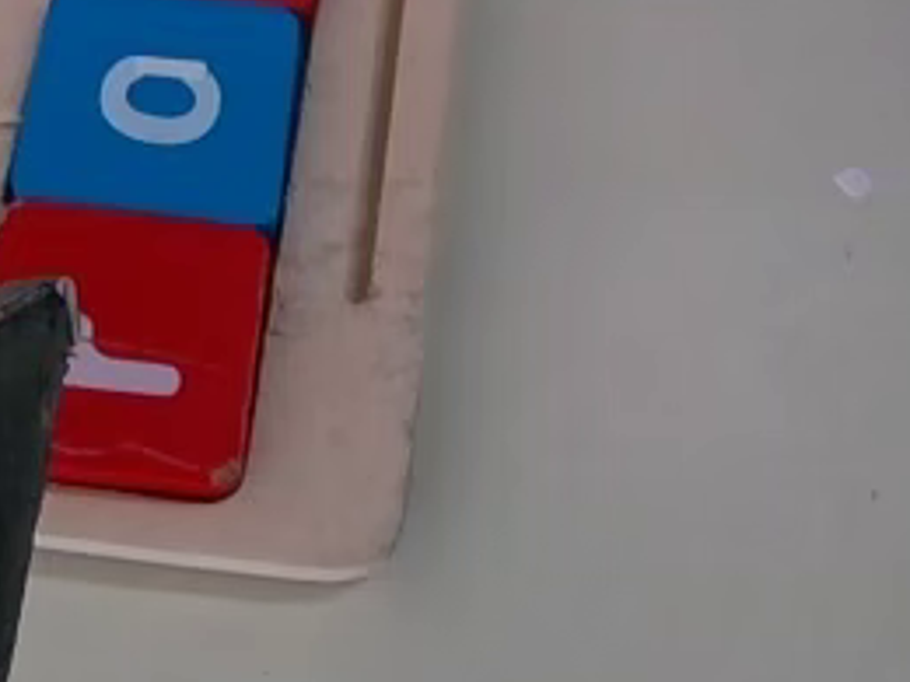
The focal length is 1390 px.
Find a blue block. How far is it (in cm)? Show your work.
Location: (162, 99)
Endpoints: (29, 86), (293, 120)
Span in pixels = sqrt((293 - 29)^2 + (120 - 86)^2) = 266 px
Physical span ≈ 3.0 cm
Depth = focal length * physical span / span in pixels = 1390 * 3.0 / 266 = 15.7 cm
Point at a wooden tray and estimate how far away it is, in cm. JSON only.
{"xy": [320, 501], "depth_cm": 14.5}
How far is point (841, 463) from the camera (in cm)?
16.2
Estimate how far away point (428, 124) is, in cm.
16.7
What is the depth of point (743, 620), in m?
0.152
